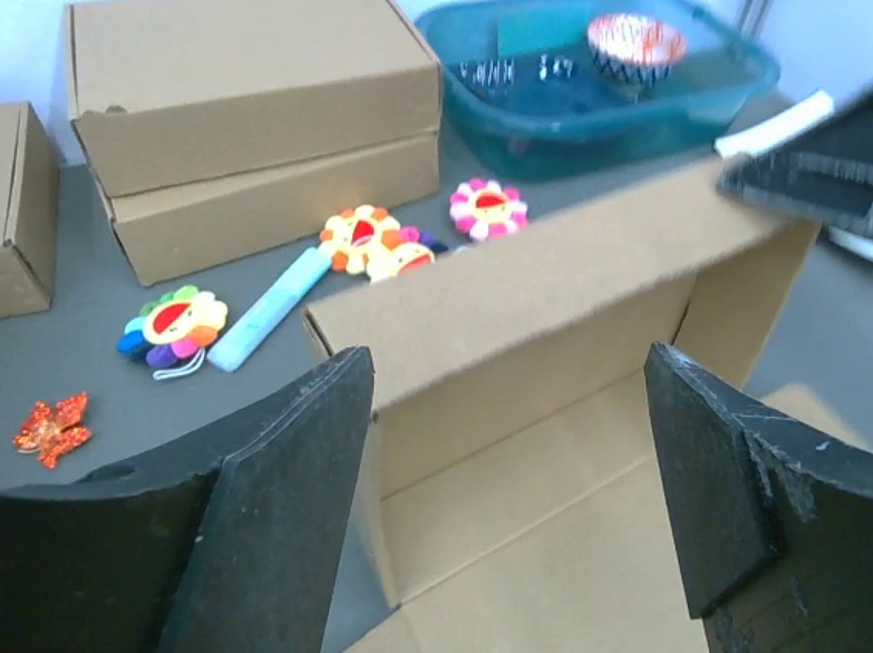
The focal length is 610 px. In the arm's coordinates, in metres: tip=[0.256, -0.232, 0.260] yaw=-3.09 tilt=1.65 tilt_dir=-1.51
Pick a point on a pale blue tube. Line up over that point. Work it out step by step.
Pale blue tube: pixel (306, 270)
Going straight down, the gripper lands at: (461, 637)
Gap right in the picture ≈ -0.135 m
Gap up in the picture ≈ 0.242 m
Picture right, in the arm's axes = (cos(yaw), sin(yaw)) = (cos(-3.09), sin(-3.09)) = (-0.999, -0.052)
Picture up, in the arm's axes = (-sin(yaw), cos(yaw)) = (0.052, -0.999)
Move = gap right × picture right + gap up × picture up = -0.135 × (-0.999, -0.052) + 0.242 × (0.052, -0.999) = (0.147, -0.235) m
Target = tip + move = (0.256, -0.232) + (0.147, -0.235) = (0.403, -0.467) m
Distance to move = √(0.147² + (-0.235)²) = 0.277 m
Lined up before moving (within 0.02 m)? 0.277 ≥ 0.02, so no
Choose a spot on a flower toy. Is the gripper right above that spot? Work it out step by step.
Flower toy: pixel (173, 329)
Going straight down, the gripper lands at: (461, 637)
Gap right in the picture ≈ -0.210 m
Gap up in the picture ≈ 0.176 m
Picture right, in the arm's axes = (cos(yaw), sin(yaw)) = (cos(-3.09), sin(-3.09)) = (-0.999, -0.052)
Picture up, in the arm's axes = (-sin(yaw), cos(yaw)) = (0.052, -0.999)
Move = gap right × picture right + gap up × picture up = -0.210 × (-0.999, -0.052) + 0.176 × (0.052, -0.999) = (0.219, -0.165) m
Target = tip + move = (0.256, -0.232) + (0.219, -0.165) = (0.475, -0.397) m
Distance to move = √(0.219² + (-0.165)²) = 0.274 m
Lined up (within 0.02 m)? 0.274 ≥ 0.02, so no
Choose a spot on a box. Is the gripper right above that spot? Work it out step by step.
Box: pixel (201, 85)
Going straight down, the gripper lands at: (461, 637)
Gap right in the picture ≈ -0.211 m
Gap up in the picture ≈ 0.311 m
Picture right, in the arm's axes = (cos(yaw), sin(yaw)) = (cos(-3.09), sin(-3.09)) = (-0.999, -0.052)
Picture up, in the arm's axes = (-sin(yaw), cos(yaw)) = (0.052, -0.999)
Move = gap right × picture right + gap up × picture up = -0.211 × (-0.999, -0.052) + 0.311 × (0.052, -0.999) = (0.227, -0.300) m
Target = tip + move = (0.256, -0.232) + (0.227, -0.300) = (0.483, -0.532) m
Distance to move = √(0.227² + (-0.300)²) = 0.376 m
Lined up (within 0.02 m)? 0.376 ≥ 0.02, so no
